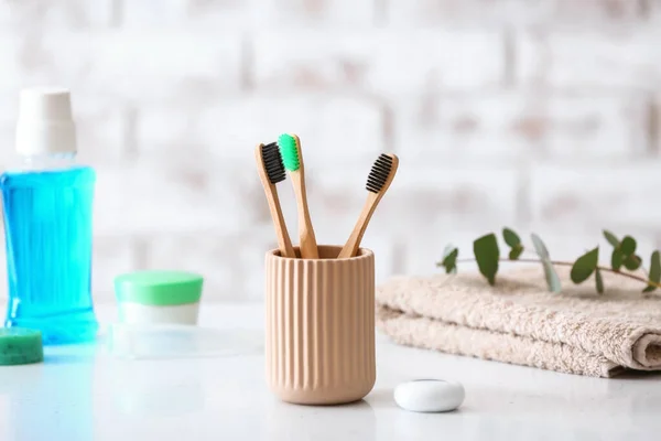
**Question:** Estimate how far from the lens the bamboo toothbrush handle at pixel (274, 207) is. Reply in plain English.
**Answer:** The camera is separated from the bamboo toothbrush handle at pixel (274, 207) by 117.6cm.

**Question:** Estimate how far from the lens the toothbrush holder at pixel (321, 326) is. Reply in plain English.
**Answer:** The camera is separated from the toothbrush holder at pixel (321, 326) by 115.9cm.

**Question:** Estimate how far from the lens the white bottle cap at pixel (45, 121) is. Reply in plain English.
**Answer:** The camera is separated from the white bottle cap at pixel (45, 121) by 134.9cm.

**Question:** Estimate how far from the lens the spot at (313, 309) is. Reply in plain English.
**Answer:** The camera is separated from the spot at (313, 309) by 115.7cm.

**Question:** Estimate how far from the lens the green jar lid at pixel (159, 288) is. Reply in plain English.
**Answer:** The camera is separated from the green jar lid at pixel (159, 288) by 139.4cm.

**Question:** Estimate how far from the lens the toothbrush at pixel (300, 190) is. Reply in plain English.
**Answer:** The camera is separated from the toothbrush at pixel (300, 190) by 116.6cm.

